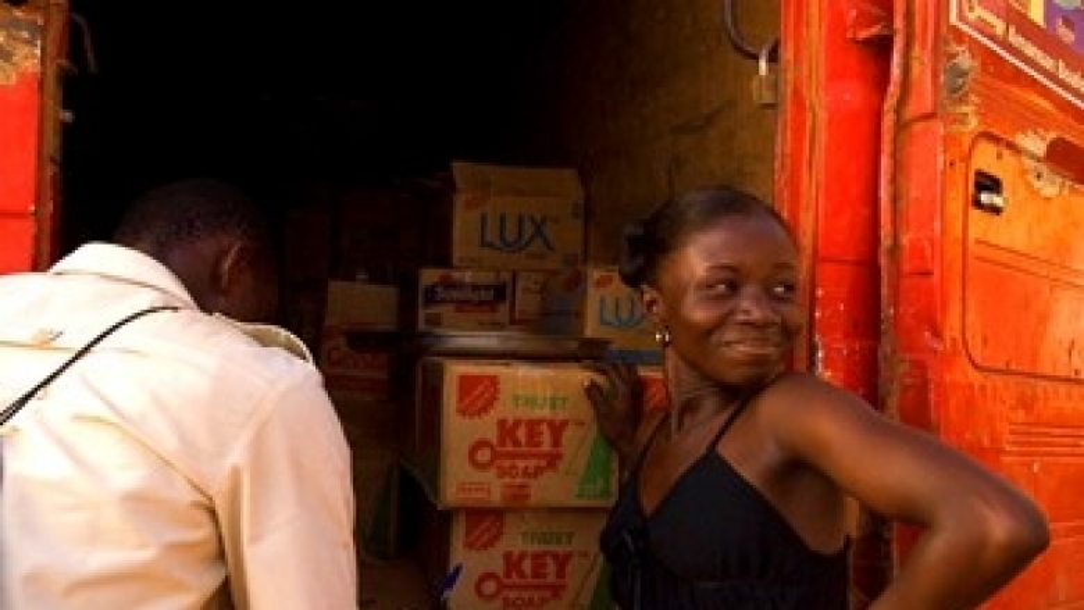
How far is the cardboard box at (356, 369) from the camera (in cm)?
408.6
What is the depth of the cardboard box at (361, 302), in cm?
424.6
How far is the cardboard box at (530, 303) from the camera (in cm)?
394.1
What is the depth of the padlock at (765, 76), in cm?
235.4
